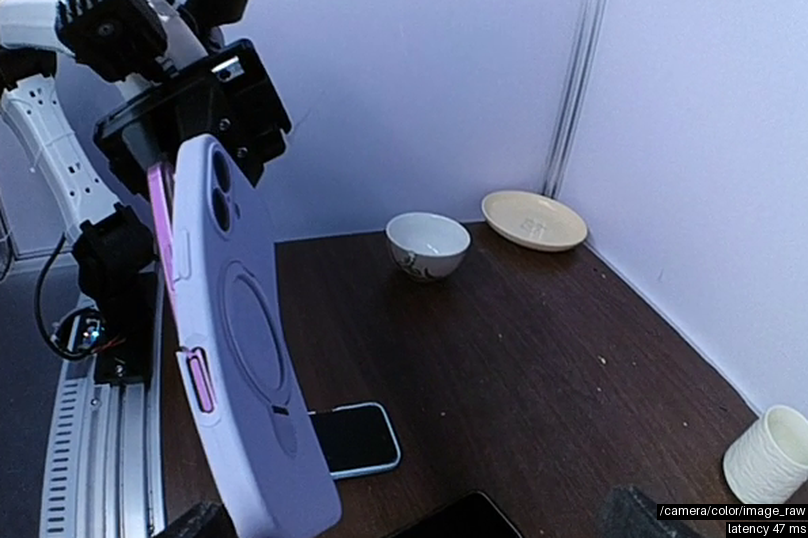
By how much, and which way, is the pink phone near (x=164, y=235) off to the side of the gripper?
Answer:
Left 83 mm.
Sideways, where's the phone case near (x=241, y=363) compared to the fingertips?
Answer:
Left 54 mm.
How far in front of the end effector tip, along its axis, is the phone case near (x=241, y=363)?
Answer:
49 mm.
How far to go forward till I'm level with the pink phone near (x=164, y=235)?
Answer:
68 mm.
